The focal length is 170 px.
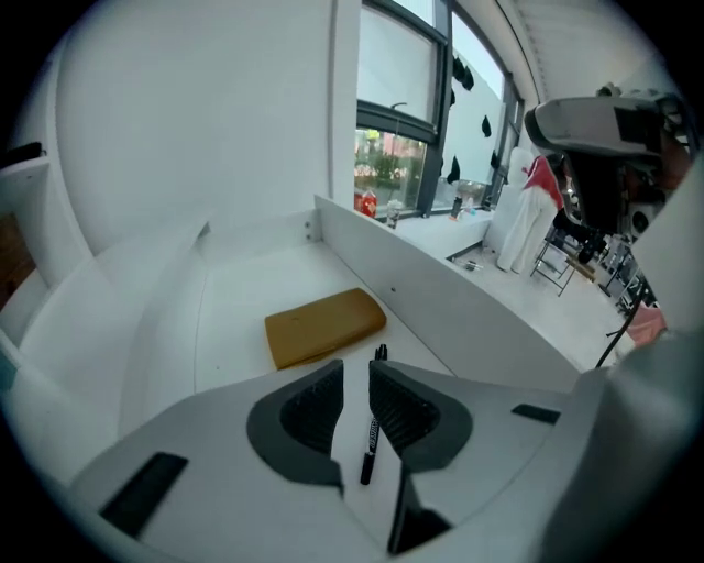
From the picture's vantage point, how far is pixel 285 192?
1.583 feet

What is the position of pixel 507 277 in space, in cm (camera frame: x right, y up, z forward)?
(178.7, 1.7, 153.9)

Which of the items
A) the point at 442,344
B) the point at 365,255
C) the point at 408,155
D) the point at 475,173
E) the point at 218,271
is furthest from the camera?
the point at 475,173

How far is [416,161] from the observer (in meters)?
1.11

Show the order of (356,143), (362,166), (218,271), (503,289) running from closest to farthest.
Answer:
1. (218,271)
2. (356,143)
3. (362,166)
4. (503,289)

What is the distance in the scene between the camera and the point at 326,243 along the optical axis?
39.9 centimetres

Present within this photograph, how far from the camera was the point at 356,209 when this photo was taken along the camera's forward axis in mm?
1082

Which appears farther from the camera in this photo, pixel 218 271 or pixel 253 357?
pixel 218 271

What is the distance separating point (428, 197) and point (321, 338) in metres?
1.49

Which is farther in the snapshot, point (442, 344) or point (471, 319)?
point (442, 344)

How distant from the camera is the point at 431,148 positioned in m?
1.05

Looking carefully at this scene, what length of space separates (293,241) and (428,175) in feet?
4.43

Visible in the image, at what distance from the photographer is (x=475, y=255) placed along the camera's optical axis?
1.80 metres

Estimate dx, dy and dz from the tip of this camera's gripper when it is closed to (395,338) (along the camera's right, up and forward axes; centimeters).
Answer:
(4.5, -2.4, 9.8)

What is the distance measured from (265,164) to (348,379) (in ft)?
1.86

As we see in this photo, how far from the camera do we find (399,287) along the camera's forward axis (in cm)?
21.2

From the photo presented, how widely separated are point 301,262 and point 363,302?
0.18m

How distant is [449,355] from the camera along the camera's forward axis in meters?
0.17

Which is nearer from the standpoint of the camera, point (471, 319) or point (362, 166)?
point (471, 319)

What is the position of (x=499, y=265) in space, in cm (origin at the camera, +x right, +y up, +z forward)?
(179.1, 16.7, 166.5)

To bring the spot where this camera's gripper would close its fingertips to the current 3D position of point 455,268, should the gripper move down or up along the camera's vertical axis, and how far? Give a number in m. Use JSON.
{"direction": "up", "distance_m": 0.063}

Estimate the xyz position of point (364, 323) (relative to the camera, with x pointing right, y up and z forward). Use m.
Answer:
(0.012, -0.057, 0.205)

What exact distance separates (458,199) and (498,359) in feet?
6.13

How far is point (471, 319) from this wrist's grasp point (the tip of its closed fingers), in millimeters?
103

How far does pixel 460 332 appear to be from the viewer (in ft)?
0.48

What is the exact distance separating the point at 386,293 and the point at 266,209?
18.56 inches

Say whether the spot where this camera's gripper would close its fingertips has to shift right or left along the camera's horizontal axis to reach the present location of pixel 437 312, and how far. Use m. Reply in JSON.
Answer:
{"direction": "right", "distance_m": 0.081}
